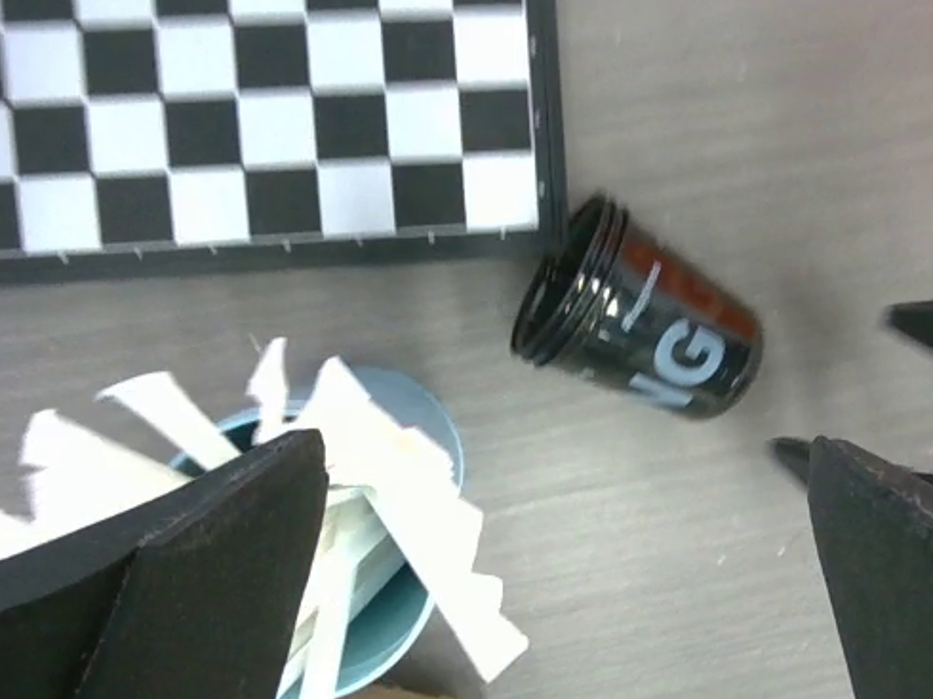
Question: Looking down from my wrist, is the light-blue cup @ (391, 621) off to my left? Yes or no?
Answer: Yes.

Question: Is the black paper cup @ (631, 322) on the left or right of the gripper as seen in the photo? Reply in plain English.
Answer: With respect to the fingers, the black paper cup @ (631, 322) is located on the right.

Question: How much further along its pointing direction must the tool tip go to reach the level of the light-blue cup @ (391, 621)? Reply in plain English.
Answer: Measured along the approach axis, the fingertips are short of the light-blue cup @ (391, 621) by 42 millimeters.

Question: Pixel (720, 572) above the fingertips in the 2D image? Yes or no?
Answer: No.

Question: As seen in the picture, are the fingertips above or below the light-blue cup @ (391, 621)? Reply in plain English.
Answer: The fingertips appear above the light-blue cup @ (391, 621) in the picture.

